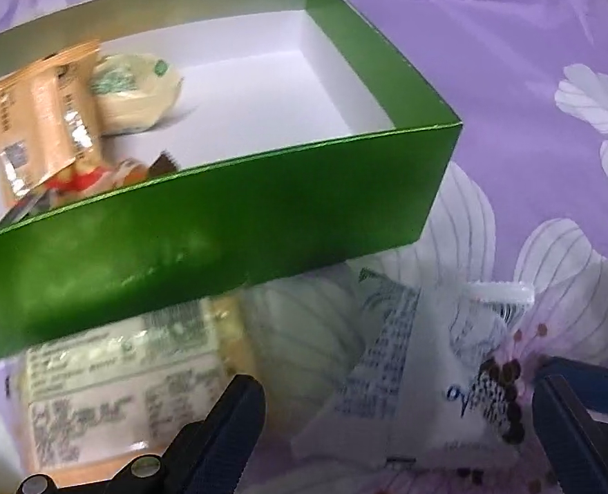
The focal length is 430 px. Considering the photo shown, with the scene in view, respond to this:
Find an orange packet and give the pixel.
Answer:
[36,118]

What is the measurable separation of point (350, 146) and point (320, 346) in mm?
76

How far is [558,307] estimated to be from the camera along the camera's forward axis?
17.1 centimetres

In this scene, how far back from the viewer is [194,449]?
8.2 cm

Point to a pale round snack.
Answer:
(137, 88)

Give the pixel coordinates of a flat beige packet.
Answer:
(126, 403)

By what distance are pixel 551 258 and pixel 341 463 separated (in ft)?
0.478

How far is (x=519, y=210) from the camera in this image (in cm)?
21.2

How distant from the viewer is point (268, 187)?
0.442 ft

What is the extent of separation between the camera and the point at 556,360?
0.445 ft

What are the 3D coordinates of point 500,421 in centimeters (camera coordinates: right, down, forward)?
(7.3, 6.8, 14.1)

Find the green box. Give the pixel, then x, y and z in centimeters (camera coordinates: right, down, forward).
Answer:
[182,249], at (-4.3, 0.1, 14.4)

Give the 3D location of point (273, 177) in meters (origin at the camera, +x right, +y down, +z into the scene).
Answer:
(-0.010, -0.022, 0.132)

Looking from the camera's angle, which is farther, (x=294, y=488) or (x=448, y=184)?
(x=448, y=184)

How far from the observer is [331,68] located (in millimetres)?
251

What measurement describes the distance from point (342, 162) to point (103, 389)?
0.375 ft

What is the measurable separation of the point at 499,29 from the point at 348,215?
0.333 meters

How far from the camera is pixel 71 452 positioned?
0.120m

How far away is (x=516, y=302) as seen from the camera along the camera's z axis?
0.135 meters

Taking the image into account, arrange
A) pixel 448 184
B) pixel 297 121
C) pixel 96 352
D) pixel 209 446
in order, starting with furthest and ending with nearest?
pixel 297 121, pixel 448 184, pixel 96 352, pixel 209 446

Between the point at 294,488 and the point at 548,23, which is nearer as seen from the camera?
the point at 294,488

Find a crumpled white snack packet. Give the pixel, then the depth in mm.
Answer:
[423, 382], 110 mm
